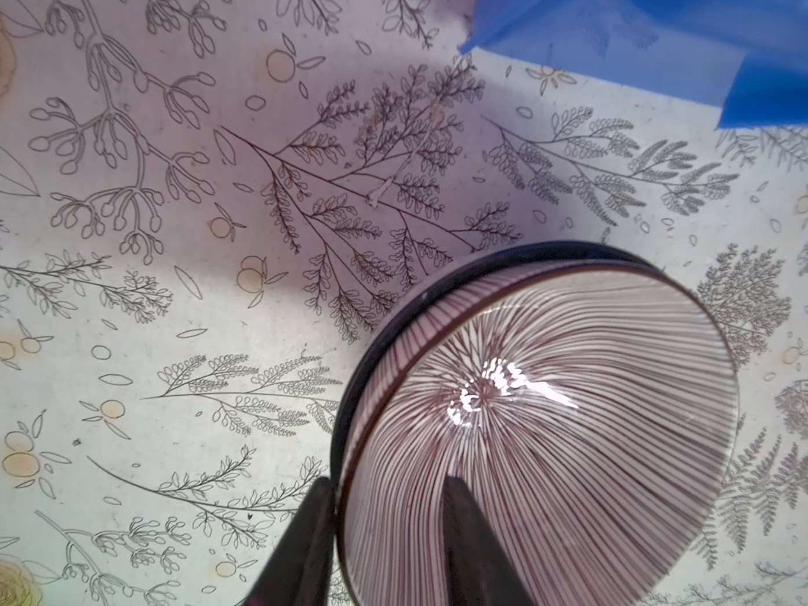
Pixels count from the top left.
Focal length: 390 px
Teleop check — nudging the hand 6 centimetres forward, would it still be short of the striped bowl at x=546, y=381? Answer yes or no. No.
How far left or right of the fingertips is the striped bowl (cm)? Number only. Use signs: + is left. -6
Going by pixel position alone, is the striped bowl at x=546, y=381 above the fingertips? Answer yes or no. Yes.
